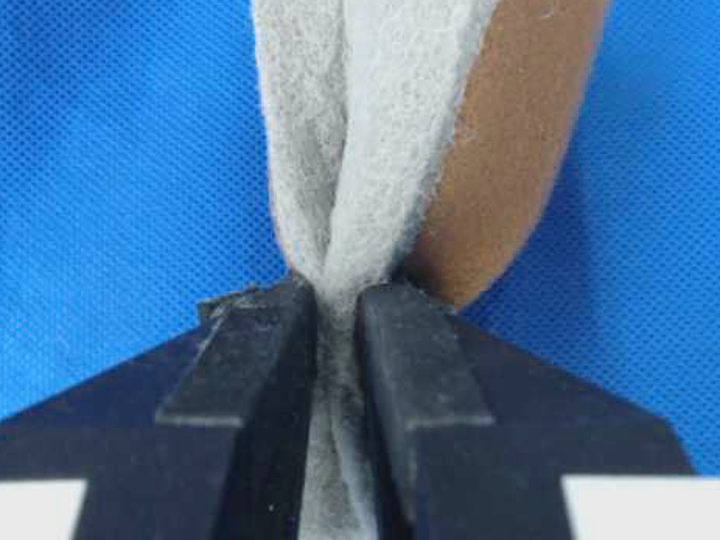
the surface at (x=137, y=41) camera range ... 17.2 centimetres.
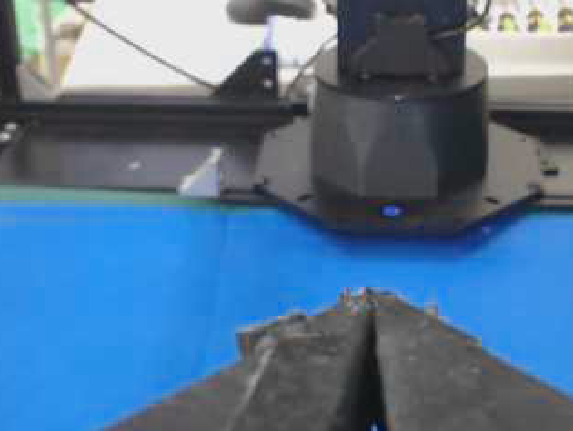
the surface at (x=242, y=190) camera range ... 85.0 centimetres.
